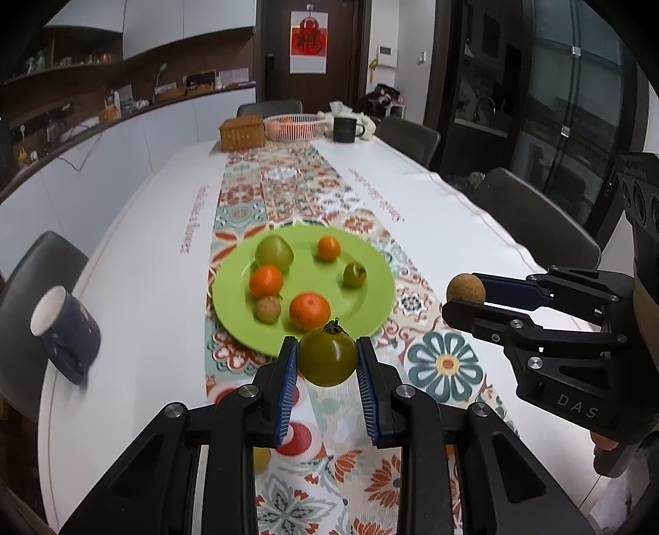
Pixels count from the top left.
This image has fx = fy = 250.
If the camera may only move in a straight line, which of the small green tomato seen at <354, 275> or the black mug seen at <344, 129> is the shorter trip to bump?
the small green tomato

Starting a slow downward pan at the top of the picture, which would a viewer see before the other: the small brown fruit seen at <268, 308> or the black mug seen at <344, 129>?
the black mug

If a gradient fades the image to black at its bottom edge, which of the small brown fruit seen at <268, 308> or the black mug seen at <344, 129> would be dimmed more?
the small brown fruit

